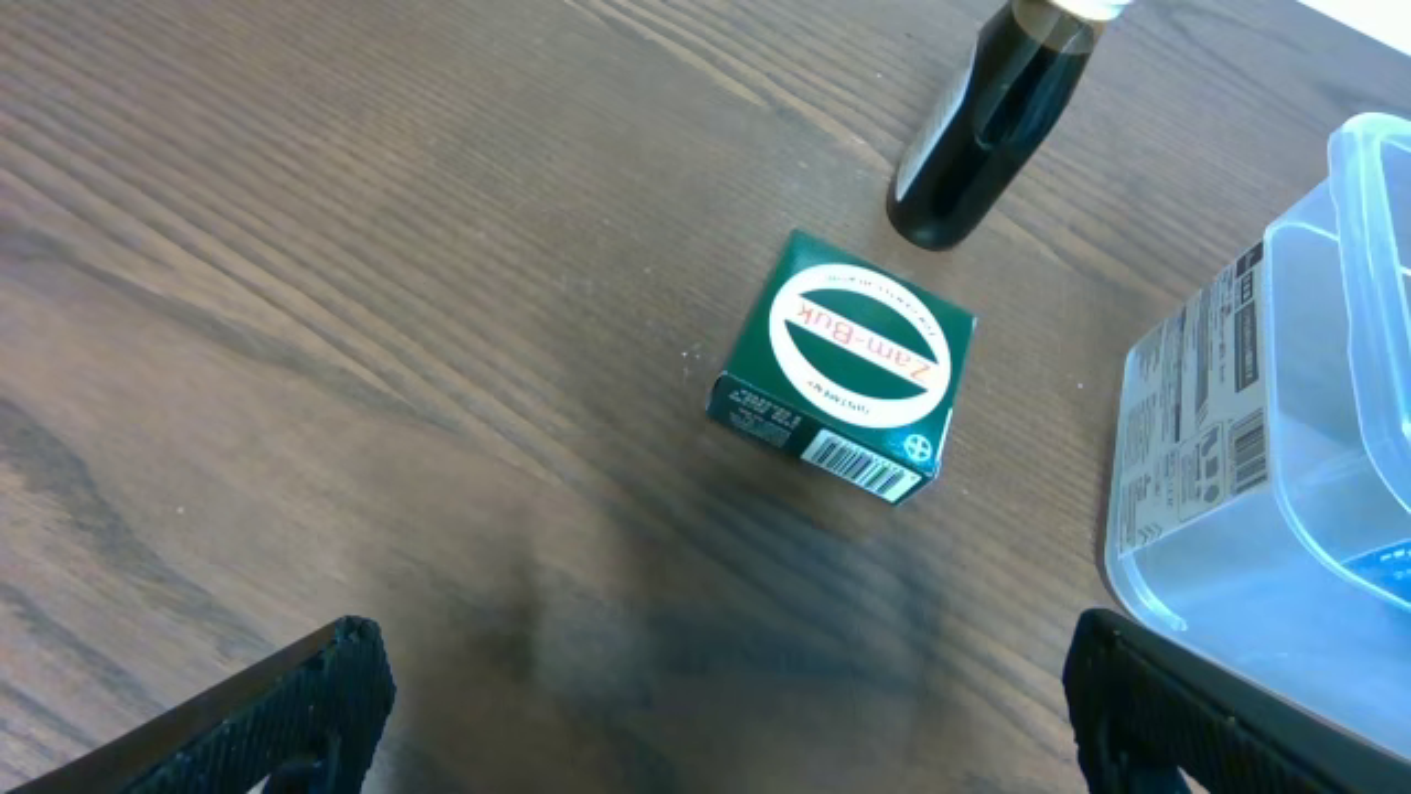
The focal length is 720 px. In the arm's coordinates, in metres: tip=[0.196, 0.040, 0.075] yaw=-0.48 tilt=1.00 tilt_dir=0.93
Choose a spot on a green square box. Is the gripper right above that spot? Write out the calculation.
Green square box: pixel (841, 378)
Where the gripper would land: (617, 722)
Offset right in the picture: about 0.053 m
Offset up in the picture: about 0.086 m
Picture right, in the arm's axes = (cos(yaw), sin(yaw)) = (cos(-0.48), sin(-0.48)) = (0.887, -0.462)
Picture up, in the arm's axes = (-sin(yaw), cos(yaw)) = (0.462, 0.887)
Move = offset right * picture right + offset up * picture up = 0.053 * (0.887, -0.462) + 0.086 * (0.462, 0.887) = (0.087, 0.052) m
Target = tip + move = (0.196, 0.040) + (0.087, 0.052) = (0.283, 0.092) m
Distance to move = sqrt(0.087^2 + 0.052^2) = 0.101 m
Lined up (within 0.02 m)? 0.101 >= 0.02, so no
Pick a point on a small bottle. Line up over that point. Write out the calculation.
Small bottle: pixel (1002, 106)
Where the gripper would land: (617, 722)
Offset right in the picture: about 0.096 m
Offset up in the picture: about 0.166 m
Picture right, in the arm's axes = (cos(yaw), sin(yaw)) = (cos(-0.48), sin(-0.48)) = (0.887, -0.462)
Picture up, in the arm's axes = (-sin(yaw), cos(yaw)) = (0.462, 0.887)
Move = offset right * picture right + offset up * picture up = 0.096 * (0.887, -0.462) + 0.166 * (0.462, 0.887) = (0.162, 0.103) m
Target = tip + move = (0.196, 0.040) + (0.162, 0.103) = (0.358, 0.143) m
Distance to move = sqrt(0.162^2 + 0.103^2) = 0.192 m
Lined up already (within 0.02 m)? 0.192 >= 0.02, so no
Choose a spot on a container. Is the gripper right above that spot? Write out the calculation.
Container: pixel (1257, 548)
Where the gripper would land: (617, 722)
Offset right in the picture: about 0.136 m
Offset up in the picture: about 0.034 m
Picture right, in the arm's axes = (cos(yaw), sin(yaw)) = (cos(-0.48), sin(-0.48)) = (0.887, -0.462)
Picture up, in the arm's axes = (-sin(yaw), cos(yaw)) = (0.462, 0.887)
Move = offset right * picture right + offset up * picture up = 0.136 * (0.887, -0.462) + 0.034 * (0.462, 0.887) = (0.136, -0.033) m
Target = tip + move = (0.196, 0.040) + (0.136, -0.033) = (0.332, 0.007) m
Distance to move = sqrt(0.136^2 + (-0.033)^2) = 0.140 m
Lined up (within 0.02 m)? 0.140 >= 0.02, so no
